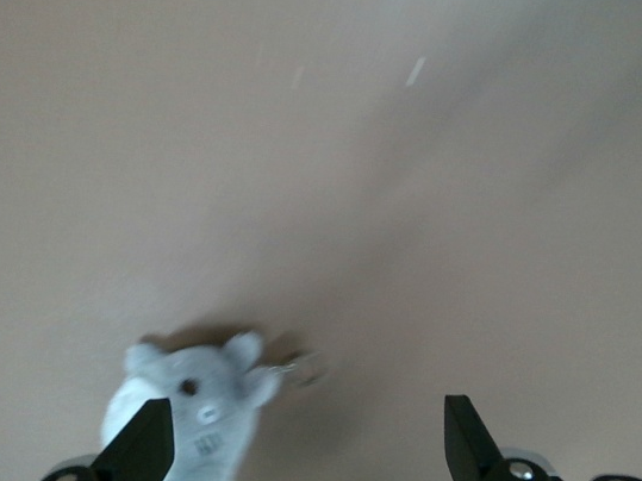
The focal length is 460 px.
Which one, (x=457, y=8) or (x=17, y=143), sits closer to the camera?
(x=457, y=8)

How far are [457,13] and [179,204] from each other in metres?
0.197

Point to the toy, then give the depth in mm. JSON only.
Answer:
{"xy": [188, 419], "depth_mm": 286}

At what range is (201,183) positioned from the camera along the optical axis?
0.938 ft

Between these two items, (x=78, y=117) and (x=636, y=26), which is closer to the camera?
(x=636, y=26)

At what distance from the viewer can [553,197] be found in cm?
26.8

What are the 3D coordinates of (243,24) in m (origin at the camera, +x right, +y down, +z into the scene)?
(-0.043, -0.121, 0.258)

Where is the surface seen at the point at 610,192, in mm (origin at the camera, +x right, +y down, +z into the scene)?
(172, -29, 264)

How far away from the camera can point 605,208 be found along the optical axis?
26.7 cm

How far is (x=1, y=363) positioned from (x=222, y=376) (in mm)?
167

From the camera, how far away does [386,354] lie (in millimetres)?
307

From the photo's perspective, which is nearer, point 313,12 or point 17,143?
point 313,12

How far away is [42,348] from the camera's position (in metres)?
0.328

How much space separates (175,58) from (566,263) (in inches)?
10.41

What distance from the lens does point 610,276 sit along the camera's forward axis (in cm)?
27.9

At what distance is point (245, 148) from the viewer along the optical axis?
0.277m

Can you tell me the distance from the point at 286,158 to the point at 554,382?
230mm

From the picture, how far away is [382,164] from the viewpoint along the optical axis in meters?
0.272
